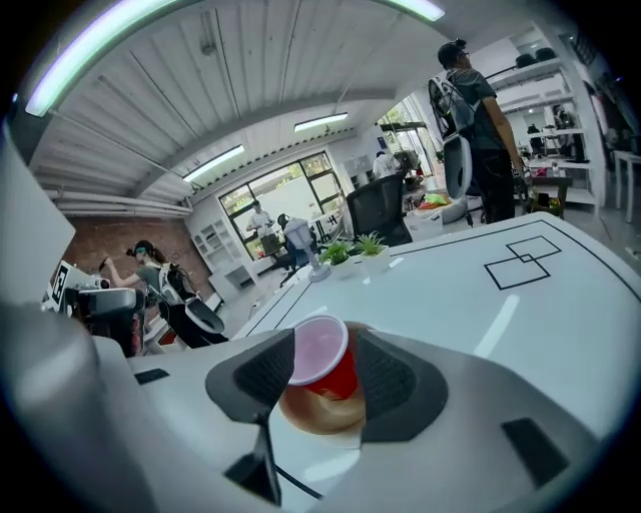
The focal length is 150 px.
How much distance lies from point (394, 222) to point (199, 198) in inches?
174.16

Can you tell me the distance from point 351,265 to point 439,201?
253.5 cm

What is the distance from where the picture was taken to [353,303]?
11.00 inches

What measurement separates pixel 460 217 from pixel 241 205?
472.2 centimetres

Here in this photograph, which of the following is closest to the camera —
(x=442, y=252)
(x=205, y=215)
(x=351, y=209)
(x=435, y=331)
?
(x=435, y=331)

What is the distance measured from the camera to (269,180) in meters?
3.737

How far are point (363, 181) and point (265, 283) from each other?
3.745 meters

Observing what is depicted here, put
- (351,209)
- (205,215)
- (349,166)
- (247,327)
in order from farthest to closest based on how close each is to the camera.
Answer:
(349,166), (205,215), (351,209), (247,327)

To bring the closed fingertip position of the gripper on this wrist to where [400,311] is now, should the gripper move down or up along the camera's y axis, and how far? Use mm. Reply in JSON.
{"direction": "down", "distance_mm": 30}

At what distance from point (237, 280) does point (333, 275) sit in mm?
4059

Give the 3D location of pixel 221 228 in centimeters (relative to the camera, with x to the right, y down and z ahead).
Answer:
(-252.9, -71.9, 343.7)

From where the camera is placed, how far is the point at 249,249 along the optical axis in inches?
159.66

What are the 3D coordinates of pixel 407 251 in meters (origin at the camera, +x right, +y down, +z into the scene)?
(0.213, -0.013, 0.346)

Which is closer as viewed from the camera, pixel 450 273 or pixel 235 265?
pixel 450 273

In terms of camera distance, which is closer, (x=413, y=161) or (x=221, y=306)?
(x=221, y=306)

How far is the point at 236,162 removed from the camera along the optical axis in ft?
9.908

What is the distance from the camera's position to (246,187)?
365.7cm

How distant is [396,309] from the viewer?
0.711 ft

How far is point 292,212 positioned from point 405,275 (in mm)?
4051

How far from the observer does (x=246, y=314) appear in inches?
94.45

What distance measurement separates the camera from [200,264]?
10.860 ft

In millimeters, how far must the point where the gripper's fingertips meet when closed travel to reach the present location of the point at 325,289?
267

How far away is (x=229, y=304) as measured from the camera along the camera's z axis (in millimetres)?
3232

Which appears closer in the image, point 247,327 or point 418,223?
point 247,327

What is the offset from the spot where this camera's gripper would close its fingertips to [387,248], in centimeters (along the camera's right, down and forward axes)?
(15.1, -7.1, 20.8)

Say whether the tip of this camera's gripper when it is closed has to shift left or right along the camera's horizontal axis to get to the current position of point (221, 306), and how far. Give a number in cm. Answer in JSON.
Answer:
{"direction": "left", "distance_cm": 248.6}

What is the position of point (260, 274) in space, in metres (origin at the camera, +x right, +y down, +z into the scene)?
(-1.723, 0.486, 4.162)
